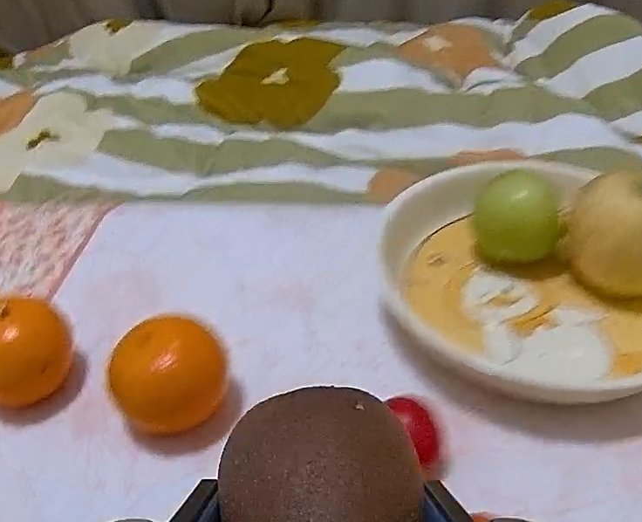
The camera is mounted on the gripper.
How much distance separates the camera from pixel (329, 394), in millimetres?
139 mm

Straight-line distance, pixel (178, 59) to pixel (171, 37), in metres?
0.072 m

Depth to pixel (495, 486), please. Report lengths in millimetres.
260 mm

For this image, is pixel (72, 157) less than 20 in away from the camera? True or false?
False

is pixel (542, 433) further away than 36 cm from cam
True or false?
False

